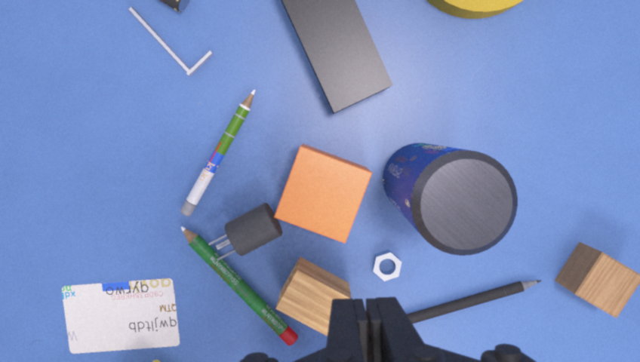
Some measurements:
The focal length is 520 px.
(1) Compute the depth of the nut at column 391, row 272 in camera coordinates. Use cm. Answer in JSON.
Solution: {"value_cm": 38.7}
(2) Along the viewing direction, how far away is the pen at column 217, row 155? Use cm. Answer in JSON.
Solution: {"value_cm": 37.7}
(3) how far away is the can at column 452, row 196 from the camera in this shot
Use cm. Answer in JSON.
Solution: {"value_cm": 25.3}
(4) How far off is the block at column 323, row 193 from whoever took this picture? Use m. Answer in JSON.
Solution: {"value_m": 0.338}
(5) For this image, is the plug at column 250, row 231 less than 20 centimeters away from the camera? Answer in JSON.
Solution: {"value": false}
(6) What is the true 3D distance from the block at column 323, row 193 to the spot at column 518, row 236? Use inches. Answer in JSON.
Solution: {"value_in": 6.3}
